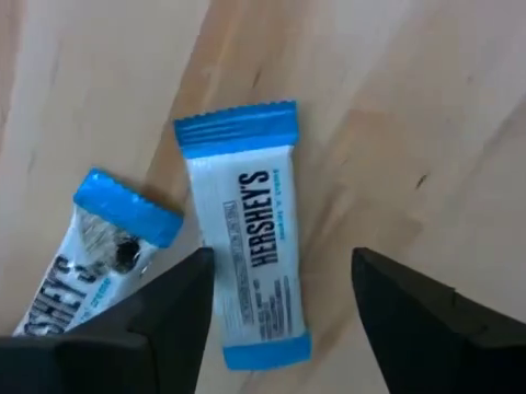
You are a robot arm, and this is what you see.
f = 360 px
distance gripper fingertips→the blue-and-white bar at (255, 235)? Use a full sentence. Measured from the fingertips, the blue-and-white bar at (255, 235) is 0.5 inches away.
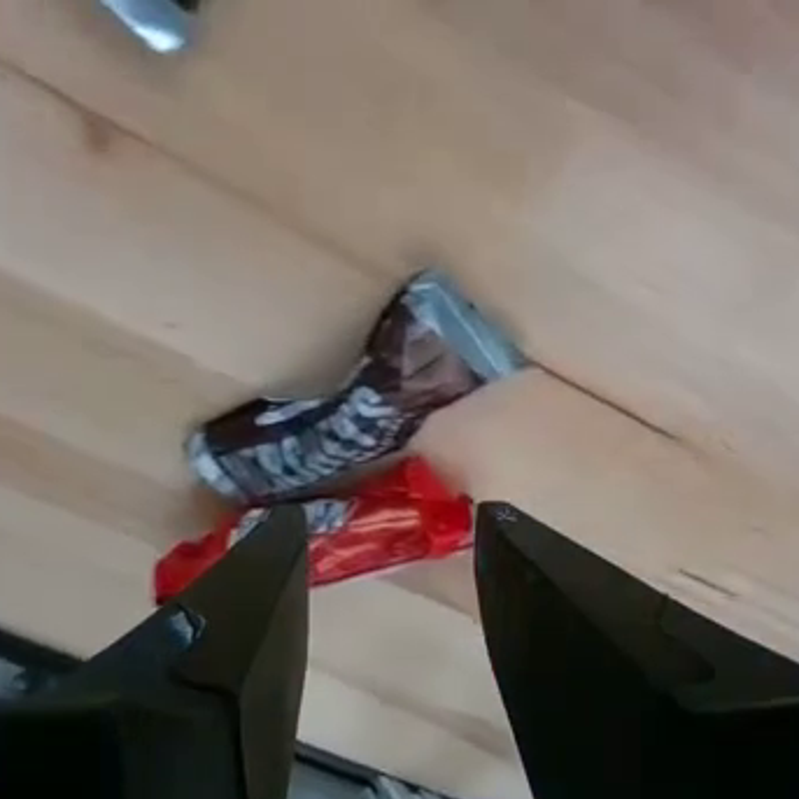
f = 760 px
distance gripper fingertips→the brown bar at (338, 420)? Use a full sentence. Measured from the fingertips, the brown bar at (338, 420) is 2.2 inches away.
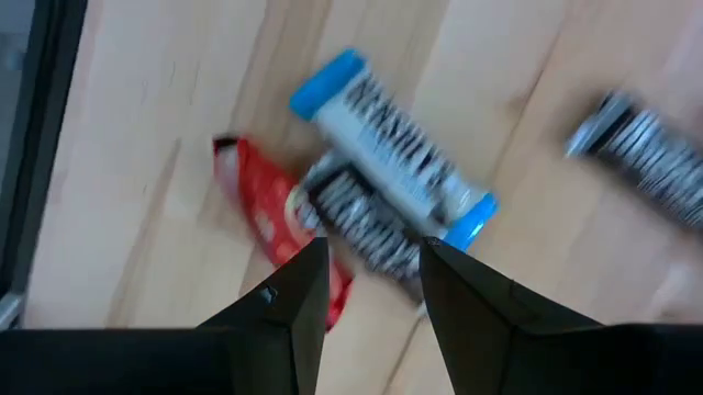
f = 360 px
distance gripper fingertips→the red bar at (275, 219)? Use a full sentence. Measured from the fingertips, the red bar at (275, 219) is 1.8 inches away.
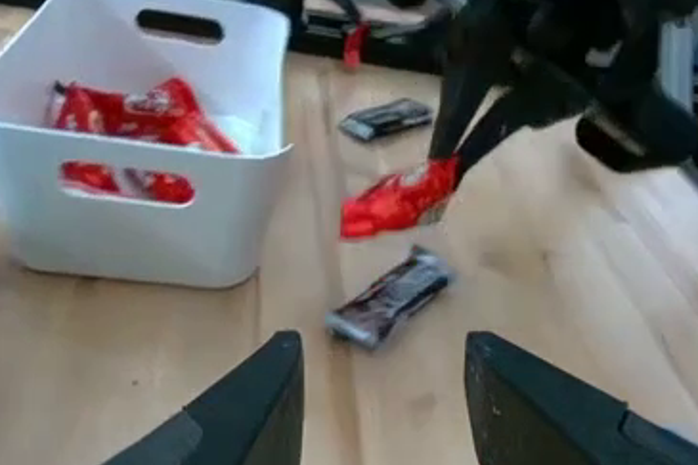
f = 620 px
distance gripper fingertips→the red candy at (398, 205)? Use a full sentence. Measured from the fingertips, the red candy at (398, 205) is 5.9 inches away.
